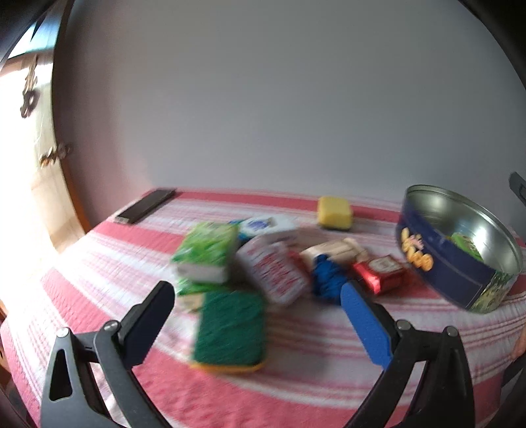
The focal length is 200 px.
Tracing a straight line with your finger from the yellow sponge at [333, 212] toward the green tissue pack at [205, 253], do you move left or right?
left

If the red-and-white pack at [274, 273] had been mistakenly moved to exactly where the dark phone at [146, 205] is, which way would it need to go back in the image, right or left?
right

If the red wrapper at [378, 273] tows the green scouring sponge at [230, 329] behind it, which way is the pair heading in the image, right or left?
right

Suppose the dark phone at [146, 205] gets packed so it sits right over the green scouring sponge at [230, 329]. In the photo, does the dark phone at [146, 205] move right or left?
right

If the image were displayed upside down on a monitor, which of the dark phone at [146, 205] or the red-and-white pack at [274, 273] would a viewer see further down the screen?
the dark phone

